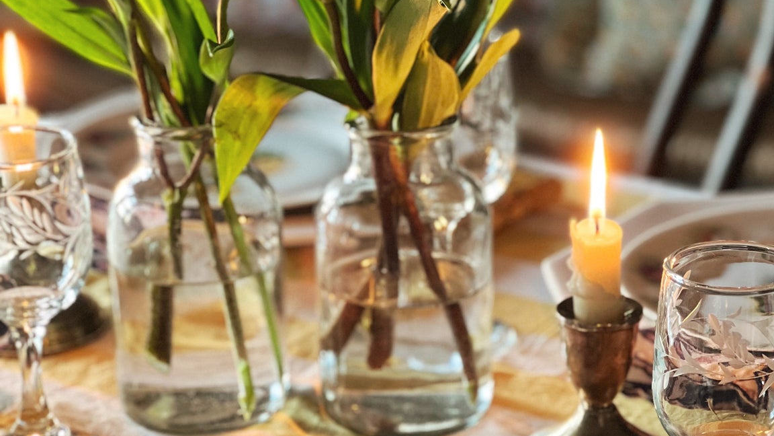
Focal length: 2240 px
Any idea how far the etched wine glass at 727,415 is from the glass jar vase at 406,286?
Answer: about 8.4in
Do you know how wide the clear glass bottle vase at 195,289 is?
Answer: about 3.1in
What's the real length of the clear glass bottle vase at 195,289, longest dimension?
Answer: about 5.6in
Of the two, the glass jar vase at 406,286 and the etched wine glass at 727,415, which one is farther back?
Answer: the glass jar vase
